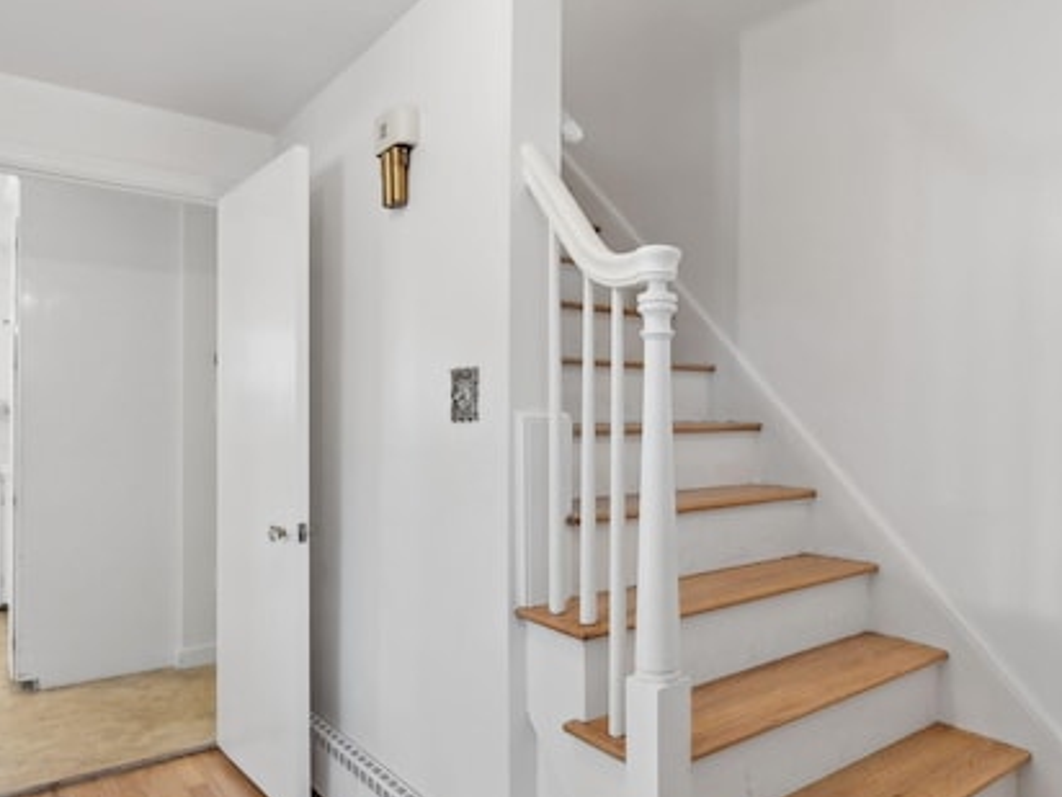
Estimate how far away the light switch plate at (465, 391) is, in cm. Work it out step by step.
Edges: (465, 366), (465, 423)
Real size ~ 13.4 cm
Size in pixels = 423 - 366 = 57 px
Focal length ~ 760 px
Depth = focal length * real size / size in pixels = 760 * 13.4 / 57 = 178.7 cm
